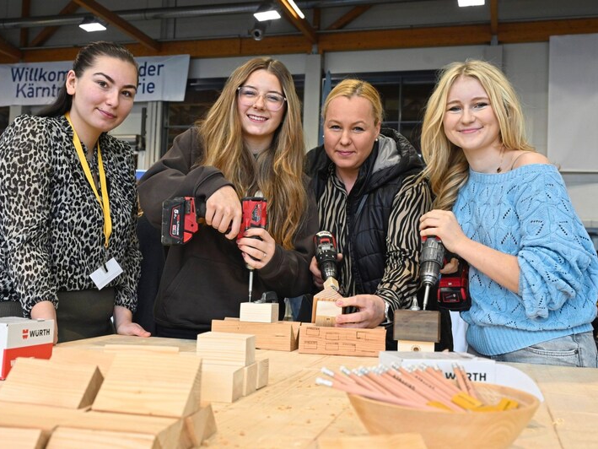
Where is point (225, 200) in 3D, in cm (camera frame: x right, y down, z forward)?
(-20, -7, 168)

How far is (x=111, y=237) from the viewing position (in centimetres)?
188

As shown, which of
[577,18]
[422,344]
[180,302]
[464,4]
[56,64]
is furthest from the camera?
[56,64]

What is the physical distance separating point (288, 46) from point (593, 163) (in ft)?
14.6

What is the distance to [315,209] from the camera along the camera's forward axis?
2062 millimetres

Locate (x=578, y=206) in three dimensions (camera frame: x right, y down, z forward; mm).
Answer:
(3558, -231, 7968)

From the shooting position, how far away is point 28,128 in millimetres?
1726

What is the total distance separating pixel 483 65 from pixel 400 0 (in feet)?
23.9

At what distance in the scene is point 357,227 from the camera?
6.82 feet

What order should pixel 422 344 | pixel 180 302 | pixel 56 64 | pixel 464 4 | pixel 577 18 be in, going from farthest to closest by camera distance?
pixel 56 64 > pixel 577 18 > pixel 464 4 > pixel 180 302 > pixel 422 344

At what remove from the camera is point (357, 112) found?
208 cm

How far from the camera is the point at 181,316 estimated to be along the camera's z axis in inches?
73.4

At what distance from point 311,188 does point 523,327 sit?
0.89 meters

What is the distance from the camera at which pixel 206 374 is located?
1059 mm

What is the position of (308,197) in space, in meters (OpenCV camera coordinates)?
(0.03, -0.09, 2.06)

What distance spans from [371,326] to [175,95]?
8.13 meters

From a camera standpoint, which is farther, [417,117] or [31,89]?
[31,89]

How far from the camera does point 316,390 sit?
45.6 inches

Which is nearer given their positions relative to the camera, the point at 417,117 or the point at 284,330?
the point at 284,330

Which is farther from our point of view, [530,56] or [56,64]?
[56,64]

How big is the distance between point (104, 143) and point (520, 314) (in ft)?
4.44

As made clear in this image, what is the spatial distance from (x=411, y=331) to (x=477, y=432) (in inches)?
32.7

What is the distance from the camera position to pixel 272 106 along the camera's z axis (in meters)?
2.00
